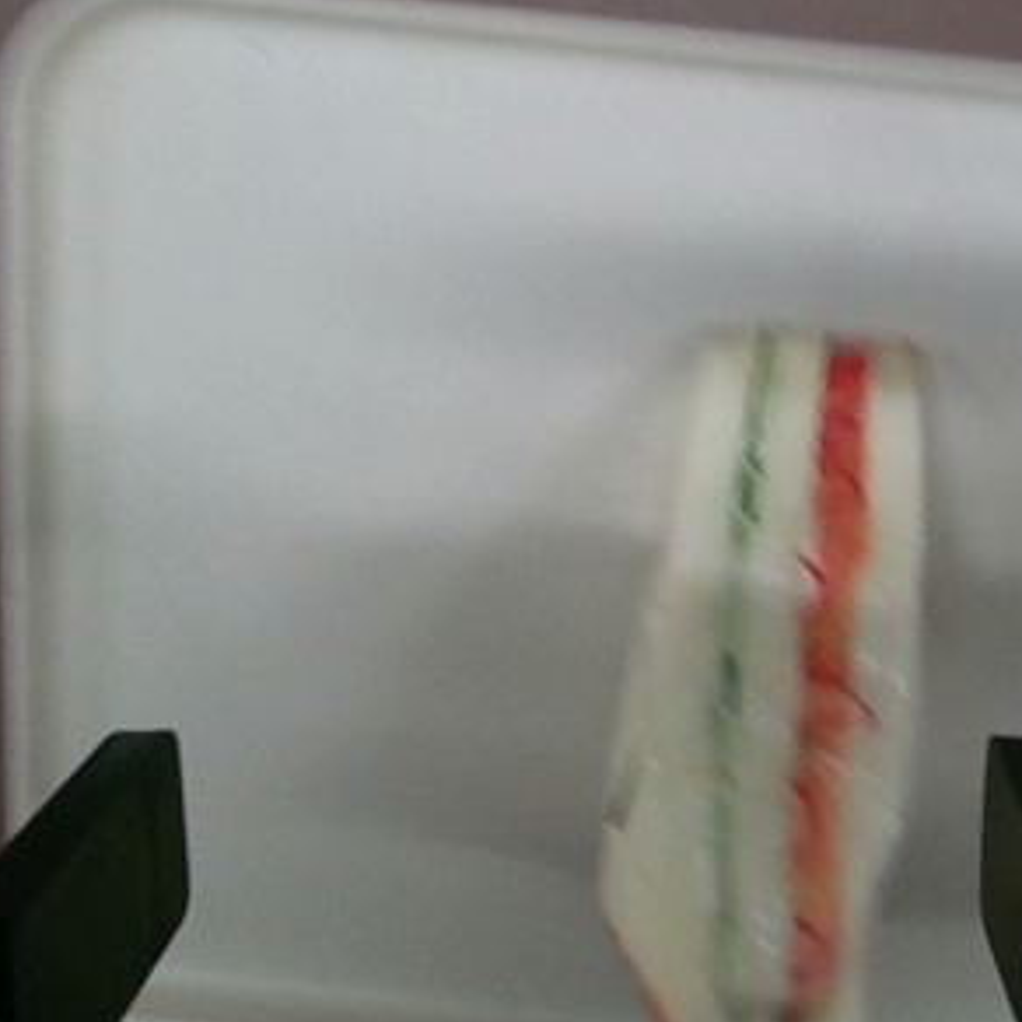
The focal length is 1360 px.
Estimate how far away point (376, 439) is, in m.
0.322
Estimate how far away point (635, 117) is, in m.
0.302
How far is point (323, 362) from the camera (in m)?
0.318
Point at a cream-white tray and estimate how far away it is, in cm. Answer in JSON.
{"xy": [299, 372], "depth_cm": 31.9}
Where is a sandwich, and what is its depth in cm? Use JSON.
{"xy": [775, 670], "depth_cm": 26.3}
